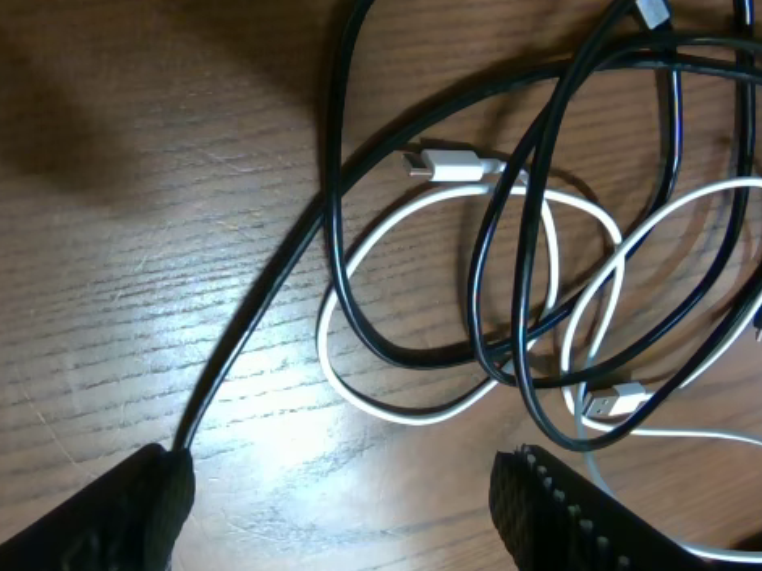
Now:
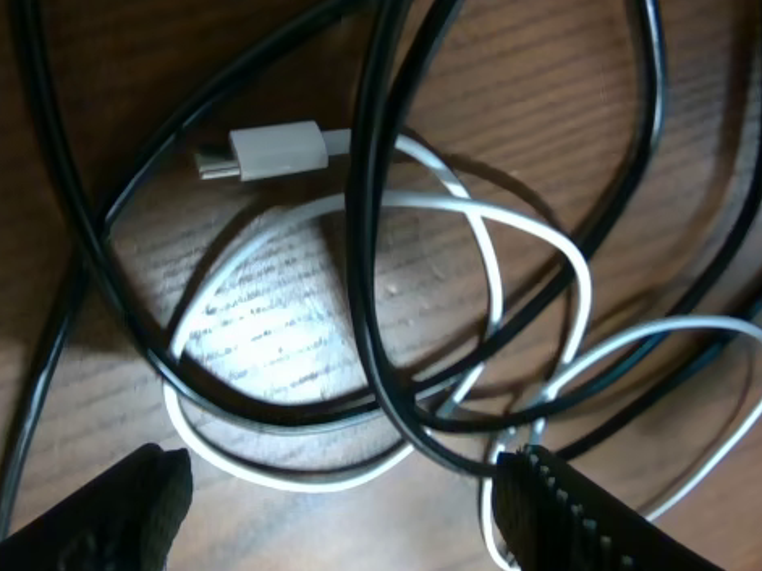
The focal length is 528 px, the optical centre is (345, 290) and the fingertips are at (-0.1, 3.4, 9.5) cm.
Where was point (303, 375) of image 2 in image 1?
[418, 328]
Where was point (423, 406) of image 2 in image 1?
[496, 364]
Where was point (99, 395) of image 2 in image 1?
[288, 320]
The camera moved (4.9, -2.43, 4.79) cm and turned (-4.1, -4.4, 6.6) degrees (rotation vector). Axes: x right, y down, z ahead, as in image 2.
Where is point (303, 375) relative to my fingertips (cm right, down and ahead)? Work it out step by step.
In image 1: (418, 328)
Lens distortion: small
Without the rotation = (418, 328) rotated by (4.1, 4.4, -6.6) degrees = (461, 279)
Parallax in x = 461 - 303 = 158 px
Pixels from centre = 461 - 345 = 116 px
Depth = (focal length × move right - pixels from centre × move ahead) / parallax = (528 × 4.9 - 116 × 4.79) / 158 = (2587.2 - 555.64) / 158 = 2031.56 / 158 = 12.9 cm
Right of the camera = (x - centre x) × depth / focal length = (303 - 345) × 12.9 / 528 = -1.0 cm
Down from the camera = (y - centre y) × depth / focal length = (375 - 290) × 12.9 / 528 = 2.1 cm
Offset = (right, down, depth) - fingertips = (-1.0, 2.1, 12.9) - (-0.1, 3.4, 9.5) = (-0.9, -1.3, 3.4) cm
Is that point where the fingertips would close? no
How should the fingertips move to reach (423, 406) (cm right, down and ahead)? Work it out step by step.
In image 1: (496, 364)
Lens distortion: small
Without the rotation = (496, 364) rotated by (4.1, 4.4, -6.6) degrees = (545, 307)
Parallax in x = 545 - 423 = 122 px
Pixels from centre = 545 - 345 = 200 px
Depth = (focal length × move right - pixels from centre × move ahead) / parallax = (528 × 4.9 - 200 × 4.79) / 122 = (2587.2 - 958) / 122 = 1629.2 / 122 = 13.4 cm
Right of the camera = (x - centre x) × depth / focal length = (423 - 345) × 13.4 / 528 = 2.0 cm
Down from the camera = (y - centre y) × depth / focal length = (406 - 290) × 13.4 / 528 = 2.9 cm
Offset = (right, down, depth) - fingertips = (2.0, 2.9, 13.4) - (-0.1, 3.4, 9.5) = (2.1, -0.5, 3.9) cm
Is that point where the fingertips would close? no
